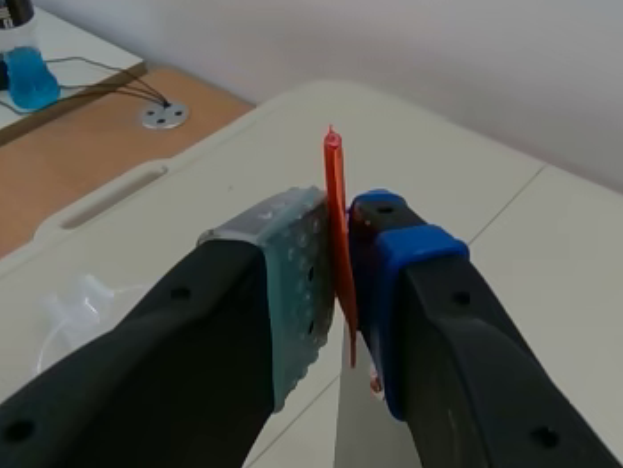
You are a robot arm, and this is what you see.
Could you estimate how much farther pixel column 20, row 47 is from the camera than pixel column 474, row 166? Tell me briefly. Around 45.4cm, I think.
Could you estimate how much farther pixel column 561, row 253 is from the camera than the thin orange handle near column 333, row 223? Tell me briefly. Around 41.1cm, I think.
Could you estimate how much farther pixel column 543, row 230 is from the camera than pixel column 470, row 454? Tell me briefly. Around 48.8cm, I think.
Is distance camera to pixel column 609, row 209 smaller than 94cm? yes
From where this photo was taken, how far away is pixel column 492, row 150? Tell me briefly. 63.7cm or so.
